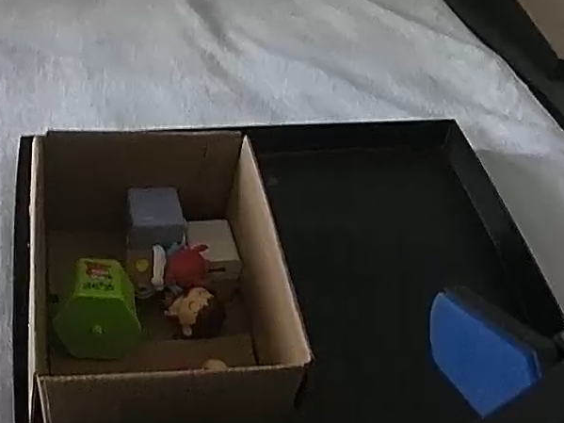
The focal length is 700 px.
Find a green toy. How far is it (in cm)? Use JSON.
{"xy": [97, 320], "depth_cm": 40.2}
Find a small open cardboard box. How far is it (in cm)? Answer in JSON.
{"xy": [139, 403], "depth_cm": 34.5}
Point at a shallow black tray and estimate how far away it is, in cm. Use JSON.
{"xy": [403, 234], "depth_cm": 53.9}
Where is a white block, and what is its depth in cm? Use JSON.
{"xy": [219, 243], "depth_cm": 47.6}
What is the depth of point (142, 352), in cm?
42.1
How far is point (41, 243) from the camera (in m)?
0.410
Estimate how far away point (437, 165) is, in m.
0.605
